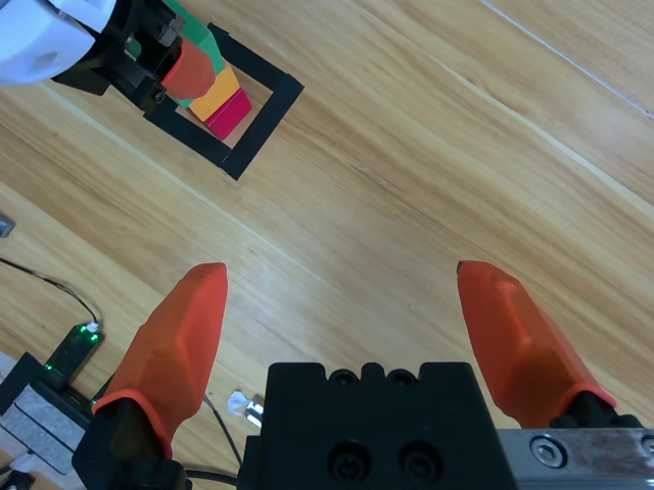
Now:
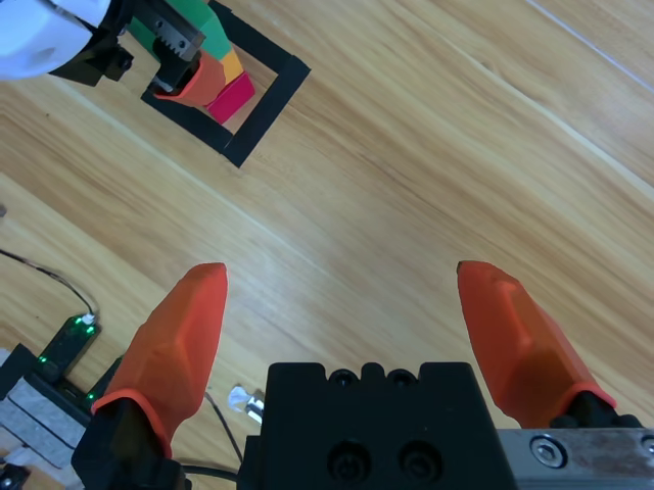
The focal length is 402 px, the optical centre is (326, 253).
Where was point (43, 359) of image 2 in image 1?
[49, 367]
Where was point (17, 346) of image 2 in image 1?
[24, 355]
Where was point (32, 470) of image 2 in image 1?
[36, 476]
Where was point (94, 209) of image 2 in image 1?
[99, 222]
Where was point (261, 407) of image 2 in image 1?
[260, 411]
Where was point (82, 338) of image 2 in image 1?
[86, 346]
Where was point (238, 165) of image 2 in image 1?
[236, 178]
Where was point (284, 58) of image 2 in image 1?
[279, 76]
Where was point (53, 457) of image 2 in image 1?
[57, 463]
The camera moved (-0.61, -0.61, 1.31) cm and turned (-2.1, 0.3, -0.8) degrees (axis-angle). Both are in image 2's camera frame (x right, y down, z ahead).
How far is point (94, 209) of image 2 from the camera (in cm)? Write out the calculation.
Match in image 1: (99, 222)
Lens distortion: small
With the camera's turn undone = (99, 222) rotated by (2.1, -0.3, 0.8) degrees = (96, 204)
Parallax in y = 204 - 209 = -5 px, too small to triangulate
Depth by eye ~ 33.3 cm
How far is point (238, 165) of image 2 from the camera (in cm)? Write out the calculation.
Match in image 1: (236, 178)
Lens distortion: small
With the camera's turn undone = (236, 178) rotated by (2.1, -0.3, 0.8) degrees = (234, 161)
Parallax in x = 234 - 238 = -4 px, too small to triangulate
Depth by eye ~ 33.3 cm
